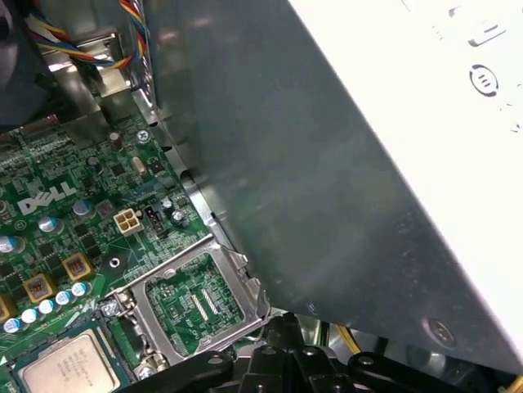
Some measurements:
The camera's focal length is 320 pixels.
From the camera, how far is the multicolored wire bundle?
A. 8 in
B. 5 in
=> B.
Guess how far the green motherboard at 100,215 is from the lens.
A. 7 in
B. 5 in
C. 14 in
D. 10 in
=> A.
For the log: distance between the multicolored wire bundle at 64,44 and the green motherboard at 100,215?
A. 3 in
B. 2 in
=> A.
